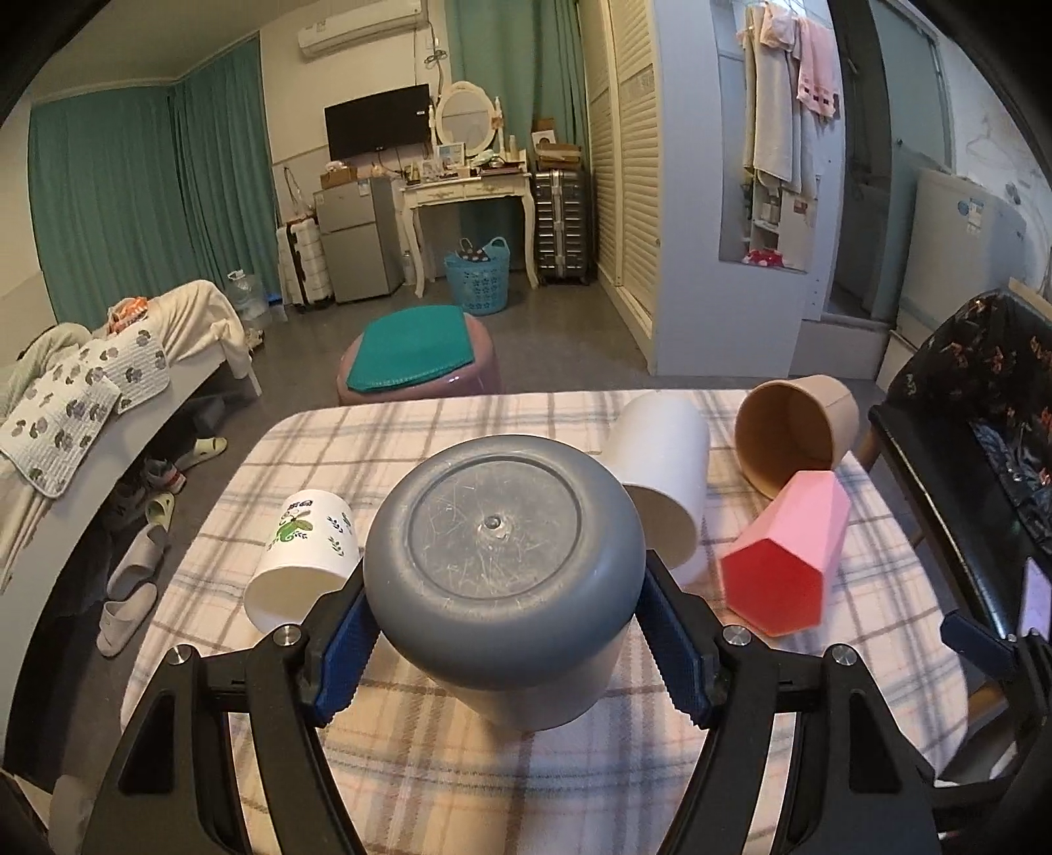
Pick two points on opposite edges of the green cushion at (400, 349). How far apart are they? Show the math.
Physical size: about 18.5 cm
Edges: (354, 361), (467, 332)
Size in pixels = sqrt((467 - 354)^2 + (361 - 332)^2) = 117 px
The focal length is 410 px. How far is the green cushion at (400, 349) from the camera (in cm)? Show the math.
Distance from the camera = focal length * physical size / size in pixels = 410 * 18.5 / 117 = 64.8 cm
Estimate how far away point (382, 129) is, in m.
1.936
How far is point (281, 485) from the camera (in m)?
0.310
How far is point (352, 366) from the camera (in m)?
0.582
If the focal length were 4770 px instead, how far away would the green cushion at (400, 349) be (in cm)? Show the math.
Distance from the camera = focal length * physical size / size in pixels = 4770 * 18.5 / 117 = 754.2 cm
